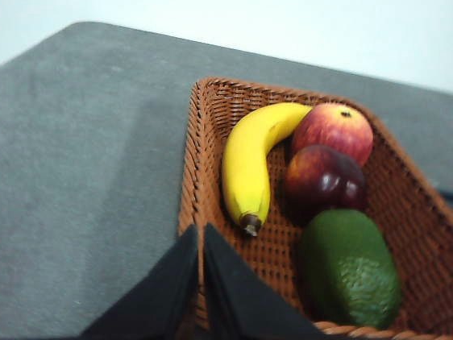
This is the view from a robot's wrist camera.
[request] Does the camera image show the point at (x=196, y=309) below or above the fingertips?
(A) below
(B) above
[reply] A
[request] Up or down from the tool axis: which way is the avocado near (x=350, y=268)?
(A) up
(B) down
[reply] B
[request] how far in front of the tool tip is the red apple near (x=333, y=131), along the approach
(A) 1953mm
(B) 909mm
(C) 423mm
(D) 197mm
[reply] D
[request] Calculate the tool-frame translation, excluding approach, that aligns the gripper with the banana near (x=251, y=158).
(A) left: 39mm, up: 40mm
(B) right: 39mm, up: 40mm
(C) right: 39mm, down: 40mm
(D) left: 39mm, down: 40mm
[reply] C
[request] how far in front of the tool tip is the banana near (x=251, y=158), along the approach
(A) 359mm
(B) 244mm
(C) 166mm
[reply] C
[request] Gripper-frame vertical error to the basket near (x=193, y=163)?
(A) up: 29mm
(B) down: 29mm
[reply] B
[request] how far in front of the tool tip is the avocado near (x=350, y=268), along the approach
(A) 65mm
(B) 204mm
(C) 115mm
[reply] A
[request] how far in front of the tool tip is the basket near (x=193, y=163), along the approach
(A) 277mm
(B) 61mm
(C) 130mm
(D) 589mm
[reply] C
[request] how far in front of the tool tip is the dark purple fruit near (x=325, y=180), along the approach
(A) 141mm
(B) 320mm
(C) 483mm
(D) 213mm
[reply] A
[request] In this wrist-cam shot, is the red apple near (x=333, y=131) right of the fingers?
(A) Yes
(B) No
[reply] A
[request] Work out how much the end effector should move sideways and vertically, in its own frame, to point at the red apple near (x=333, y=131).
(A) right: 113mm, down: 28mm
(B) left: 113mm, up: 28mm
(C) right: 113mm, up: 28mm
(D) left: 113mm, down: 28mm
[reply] A
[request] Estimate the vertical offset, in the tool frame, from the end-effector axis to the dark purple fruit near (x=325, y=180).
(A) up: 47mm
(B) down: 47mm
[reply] B
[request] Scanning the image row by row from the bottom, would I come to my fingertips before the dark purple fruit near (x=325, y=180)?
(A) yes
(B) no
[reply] A
